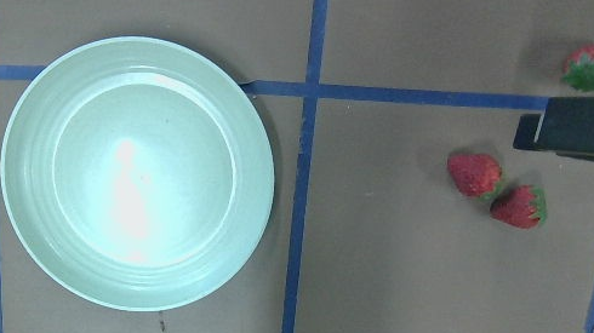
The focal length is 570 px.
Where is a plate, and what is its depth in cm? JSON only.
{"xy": [138, 172], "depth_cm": 42.4}
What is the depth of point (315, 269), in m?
0.45
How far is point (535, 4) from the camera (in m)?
0.39
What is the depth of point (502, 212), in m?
0.41
